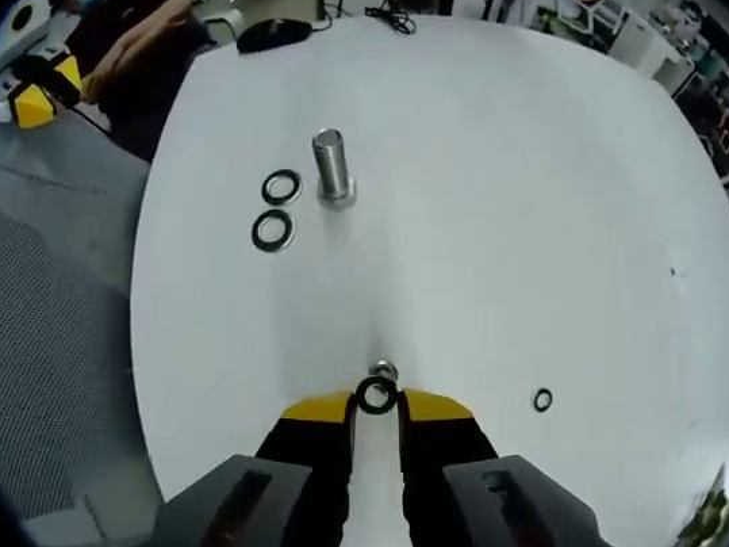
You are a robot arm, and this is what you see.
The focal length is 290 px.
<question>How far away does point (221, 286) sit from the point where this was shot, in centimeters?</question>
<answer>20.6</answer>
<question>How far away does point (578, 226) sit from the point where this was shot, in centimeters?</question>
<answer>21.2</answer>
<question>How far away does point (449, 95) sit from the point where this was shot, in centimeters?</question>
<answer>25.7</answer>
